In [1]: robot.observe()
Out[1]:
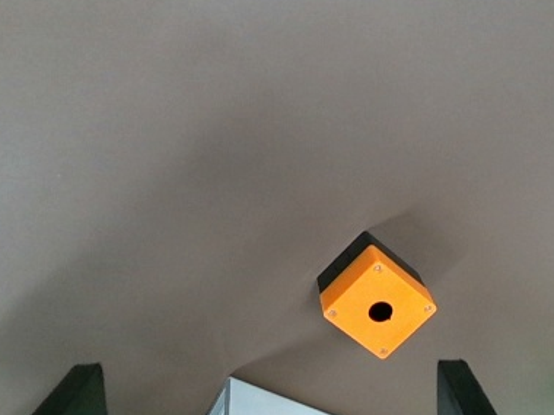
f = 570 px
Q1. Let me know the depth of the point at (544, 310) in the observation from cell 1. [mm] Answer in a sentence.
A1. As far as I can tell, the point at (544, 310) in the observation from cell 1 is 581 mm from the camera.

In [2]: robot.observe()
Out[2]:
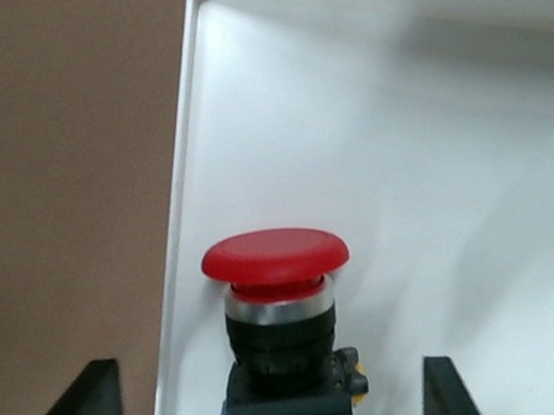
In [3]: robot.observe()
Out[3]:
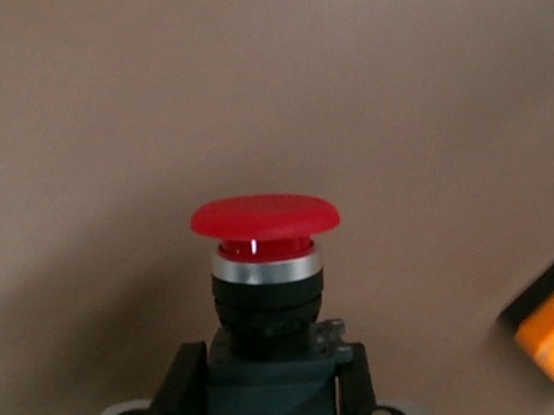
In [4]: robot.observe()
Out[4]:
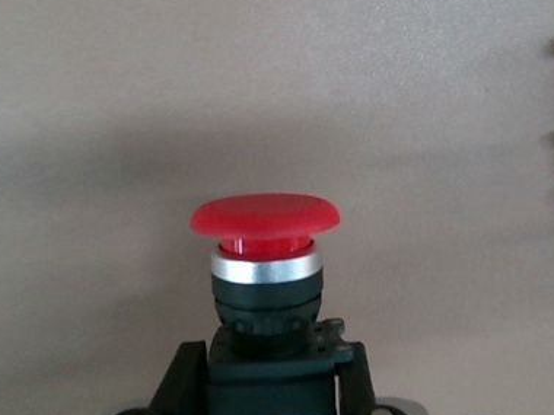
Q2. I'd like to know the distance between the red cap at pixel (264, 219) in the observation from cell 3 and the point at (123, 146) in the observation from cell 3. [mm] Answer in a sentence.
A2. The red cap at pixel (264, 219) in the observation from cell 3 and the point at (123, 146) in the observation from cell 3 sit about 286 mm from each other.

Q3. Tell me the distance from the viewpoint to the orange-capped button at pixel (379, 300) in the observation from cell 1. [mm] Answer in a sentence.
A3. From where the picture was taken, the orange-capped button at pixel (379, 300) in the observation from cell 1 is about 498 mm away.

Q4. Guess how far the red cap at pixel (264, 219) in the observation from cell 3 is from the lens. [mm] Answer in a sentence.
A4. Looking through the camera, the red cap at pixel (264, 219) in the observation from cell 3 is about 138 mm away.

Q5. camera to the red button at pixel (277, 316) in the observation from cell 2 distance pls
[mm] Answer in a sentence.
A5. The depth of the red button at pixel (277, 316) in the observation from cell 2 is 141 mm.

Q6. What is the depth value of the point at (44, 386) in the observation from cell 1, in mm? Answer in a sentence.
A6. The camera's distance to the point at (44, 386) in the observation from cell 1 comes out to 598 mm.

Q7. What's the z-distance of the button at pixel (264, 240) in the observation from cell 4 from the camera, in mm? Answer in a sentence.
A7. The distance from the camera to the button at pixel (264, 240) in the observation from cell 4 is 143 mm.

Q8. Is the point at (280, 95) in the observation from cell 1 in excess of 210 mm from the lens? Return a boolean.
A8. true

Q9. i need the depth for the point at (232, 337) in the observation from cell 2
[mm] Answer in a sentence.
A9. The camera is separated from the point at (232, 337) in the observation from cell 2 by 148 mm.

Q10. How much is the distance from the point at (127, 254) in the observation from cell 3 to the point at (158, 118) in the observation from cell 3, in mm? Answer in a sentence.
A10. A string stretched from the point at (127, 254) in the observation from cell 3 to the point at (158, 118) in the observation from cell 3 would measure 101 mm.

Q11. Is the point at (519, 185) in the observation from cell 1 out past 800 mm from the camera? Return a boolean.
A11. false

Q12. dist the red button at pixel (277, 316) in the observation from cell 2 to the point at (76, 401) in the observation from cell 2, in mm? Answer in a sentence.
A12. In the real scene, the red button at pixel (277, 316) in the observation from cell 2 and the point at (76, 401) in the observation from cell 2 are separated by 49 mm, point to point.

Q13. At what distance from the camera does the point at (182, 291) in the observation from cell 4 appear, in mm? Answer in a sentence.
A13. The depth of the point at (182, 291) in the observation from cell 4 is 236 mm.

